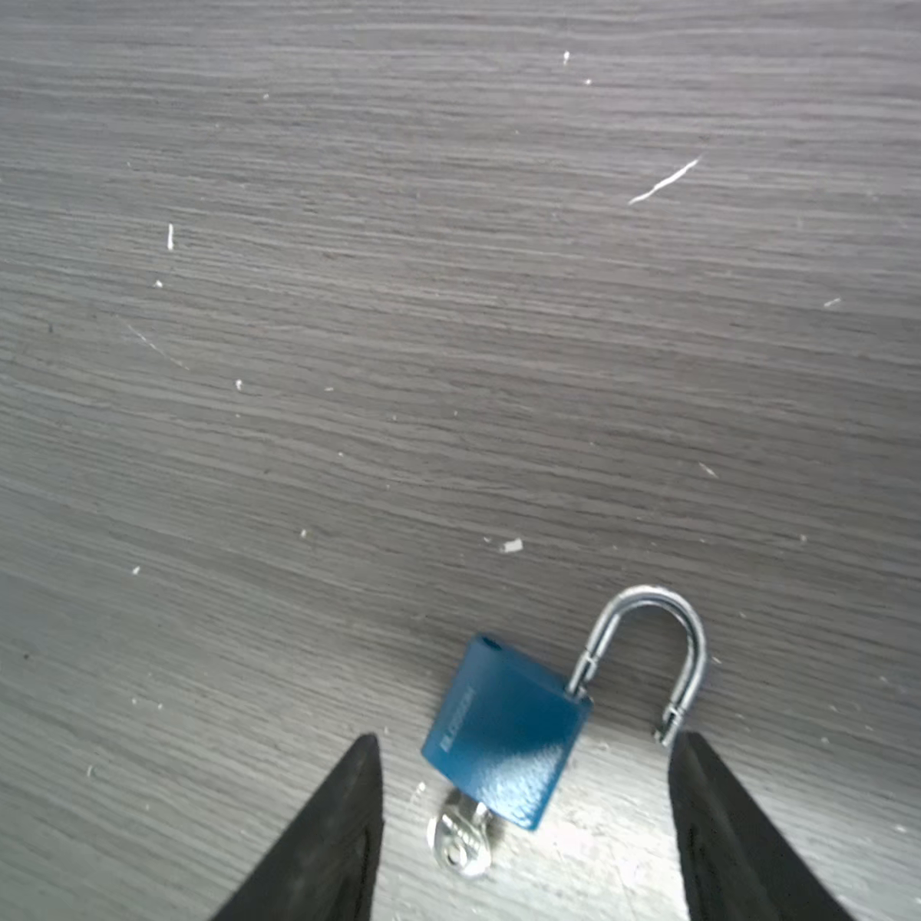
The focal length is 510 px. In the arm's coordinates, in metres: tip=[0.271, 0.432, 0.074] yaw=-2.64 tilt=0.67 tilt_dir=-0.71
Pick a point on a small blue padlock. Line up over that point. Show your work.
Small blue padlock: at (510, 721)
Spot straight below the gripper: (570, 694)
Error right in the picture ≈ -0.016 m
Error up in the picture ≈ -0.007 m
Picture right, in the arm's axes = (cos(yaw), sin(yaw)) = (cos(-2.64), sin(-2.64)) = (-0.877, -0.481)
Picture up, in the arm's axes = (-sin(yaw), cos(yaw)) = (0.481, -0.877)
Move = error right · picture right + error up · picture up = -0.016 · (-0.877, -0.481) + (-0.007) · (0.481, -0.877) = (0.011, 0.014) m
New position = tip + move = (0.271, 0.432) + (0.011, 0.014) = (0.282, 0.446) m
Distance to move = √(0.011² + 0.014²) = 0.018 m
Lined up already (within 0.02 m)? 0.018 < 0.02, so yes
